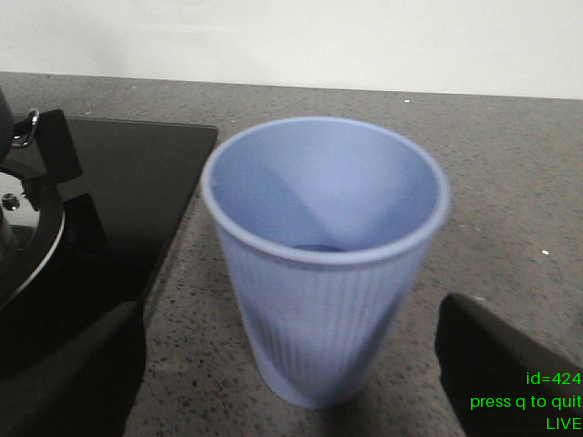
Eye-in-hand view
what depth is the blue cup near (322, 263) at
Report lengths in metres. Looks like 0.126 m.
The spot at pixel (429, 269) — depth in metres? The spot at pixel (429, 269) sits about 0.269 m away.
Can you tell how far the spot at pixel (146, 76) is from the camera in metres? It's 0.478 m away.
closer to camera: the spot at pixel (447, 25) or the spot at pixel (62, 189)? That would be the spot at pixel (62, 189).
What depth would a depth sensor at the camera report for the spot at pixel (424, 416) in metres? That's 0.199 m.
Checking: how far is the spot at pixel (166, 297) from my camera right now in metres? Its depth is about 0.247 m.
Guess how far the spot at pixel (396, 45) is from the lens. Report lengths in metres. Depth: 0.445 m.
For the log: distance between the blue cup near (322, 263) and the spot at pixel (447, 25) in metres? That's roughly 0.383 m.
